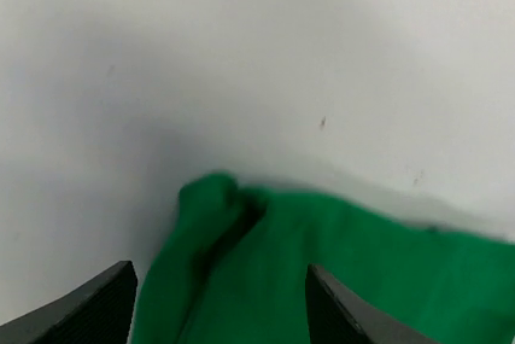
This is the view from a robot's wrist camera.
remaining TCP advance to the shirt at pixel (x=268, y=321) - 3.3 centimeters
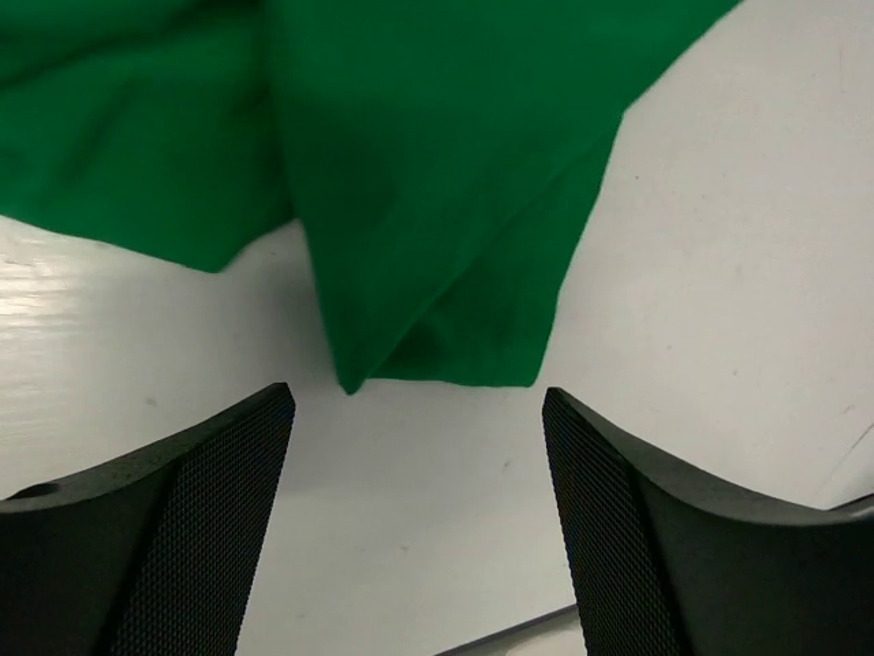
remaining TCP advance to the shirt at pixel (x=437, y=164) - 7.2 centimeters
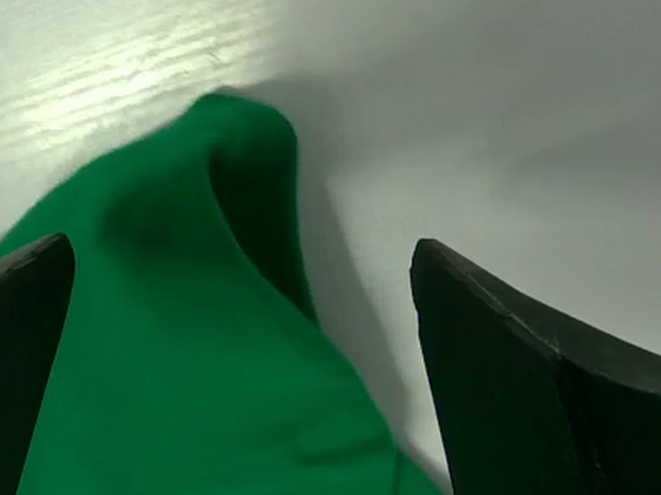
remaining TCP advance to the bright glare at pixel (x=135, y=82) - 5.6 centimeters
